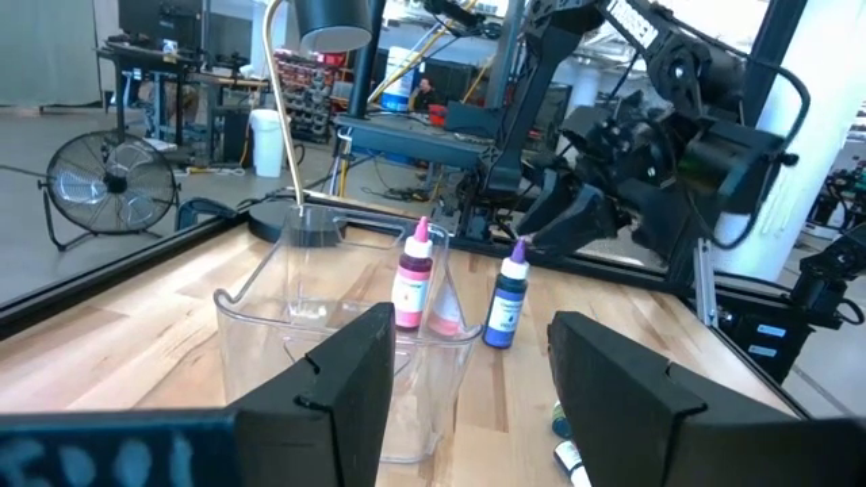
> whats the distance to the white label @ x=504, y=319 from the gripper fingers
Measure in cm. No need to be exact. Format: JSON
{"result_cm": 35}
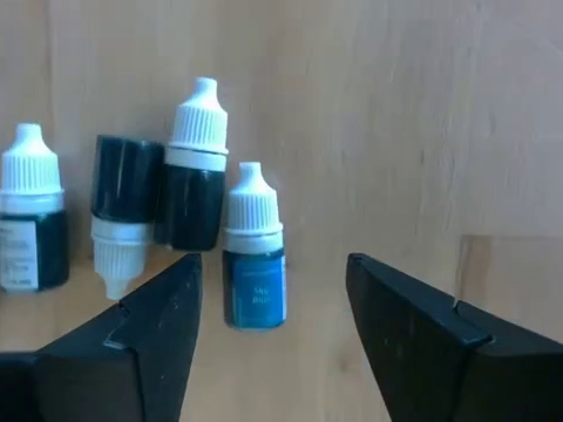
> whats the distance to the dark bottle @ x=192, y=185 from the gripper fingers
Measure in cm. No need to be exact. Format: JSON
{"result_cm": 4}
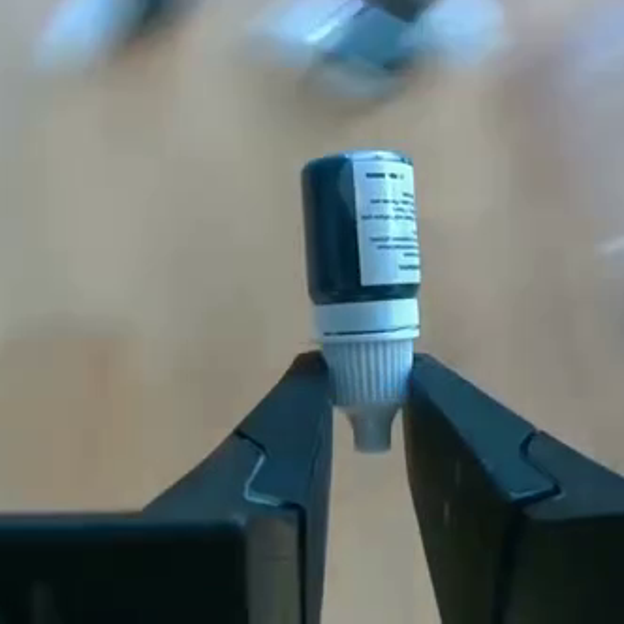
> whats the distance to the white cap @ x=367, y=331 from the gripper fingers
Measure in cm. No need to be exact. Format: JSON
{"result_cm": 2}
